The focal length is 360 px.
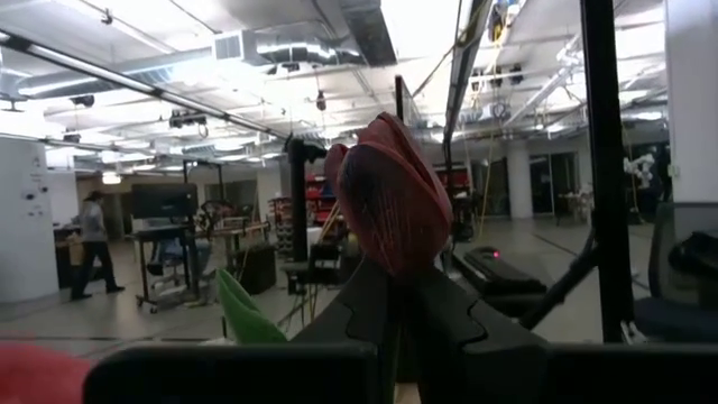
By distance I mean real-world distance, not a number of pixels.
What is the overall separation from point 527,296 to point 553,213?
3.760 m

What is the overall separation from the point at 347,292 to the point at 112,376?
0.158 ft

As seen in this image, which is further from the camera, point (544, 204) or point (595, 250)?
point (544, 204)

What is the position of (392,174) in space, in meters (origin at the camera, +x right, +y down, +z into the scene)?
(0.007, -0.008, 0.089)

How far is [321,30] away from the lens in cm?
288.7

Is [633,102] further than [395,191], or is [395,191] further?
[633,102]

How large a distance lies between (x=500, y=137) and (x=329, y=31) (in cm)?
240.2

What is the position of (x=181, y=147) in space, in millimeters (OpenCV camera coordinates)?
(-2137, -694, 4270)

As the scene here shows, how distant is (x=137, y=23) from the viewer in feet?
8.442

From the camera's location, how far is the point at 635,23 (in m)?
3.341

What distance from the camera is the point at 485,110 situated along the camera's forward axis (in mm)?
4226

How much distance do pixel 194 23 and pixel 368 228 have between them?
10.442 ft

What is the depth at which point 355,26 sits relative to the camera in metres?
2.556

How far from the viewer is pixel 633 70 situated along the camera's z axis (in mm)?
3905

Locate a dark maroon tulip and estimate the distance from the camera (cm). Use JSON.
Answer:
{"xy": [392, 204], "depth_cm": 9.0}

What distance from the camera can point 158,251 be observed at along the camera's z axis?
3.700 m

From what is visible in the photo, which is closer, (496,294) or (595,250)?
(595,250)

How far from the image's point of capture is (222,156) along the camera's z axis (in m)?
4.315
